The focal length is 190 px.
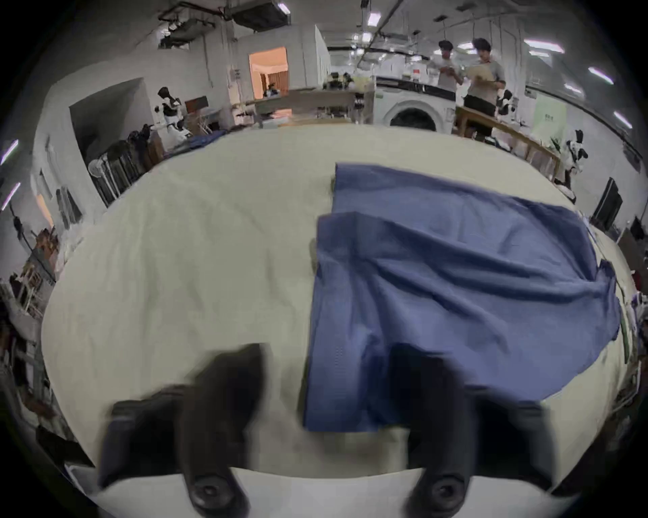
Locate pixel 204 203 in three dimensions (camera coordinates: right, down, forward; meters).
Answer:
(-0.195, -0.091, 0.265)

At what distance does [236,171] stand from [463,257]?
0.408 meters

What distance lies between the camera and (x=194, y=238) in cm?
20.9

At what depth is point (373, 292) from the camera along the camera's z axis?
5.98 inches

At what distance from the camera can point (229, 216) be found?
0.234m

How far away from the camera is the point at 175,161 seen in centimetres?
52.6

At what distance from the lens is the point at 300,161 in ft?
1.165

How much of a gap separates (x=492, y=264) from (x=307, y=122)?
1.851m

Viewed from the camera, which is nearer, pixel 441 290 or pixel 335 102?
pixel 441 290

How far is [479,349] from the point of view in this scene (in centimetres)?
9.1

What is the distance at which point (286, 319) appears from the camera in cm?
14.0

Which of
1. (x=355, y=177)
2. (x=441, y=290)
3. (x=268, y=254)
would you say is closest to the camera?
(x=441, y=290)

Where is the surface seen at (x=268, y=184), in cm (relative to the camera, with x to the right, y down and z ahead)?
(-9.1, -12.2, 28.9)

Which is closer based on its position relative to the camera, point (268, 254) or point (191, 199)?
point (268, 254)

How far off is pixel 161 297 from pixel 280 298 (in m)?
0.136

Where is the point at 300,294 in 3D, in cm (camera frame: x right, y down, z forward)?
(-2.0, 2.9, 15.5)

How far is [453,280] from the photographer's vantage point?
0.152 m

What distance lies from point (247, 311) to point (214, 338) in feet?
0.118

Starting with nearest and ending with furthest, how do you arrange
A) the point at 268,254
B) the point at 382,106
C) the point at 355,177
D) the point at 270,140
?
the point at 268,254 < the point at 355,177 < the point at 270,140 < the point at 382,106

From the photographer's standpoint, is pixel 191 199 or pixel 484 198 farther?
pixel 191 199

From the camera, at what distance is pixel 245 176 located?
1.054 ft

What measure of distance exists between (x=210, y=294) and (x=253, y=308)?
0.160ft

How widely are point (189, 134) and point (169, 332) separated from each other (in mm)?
3840
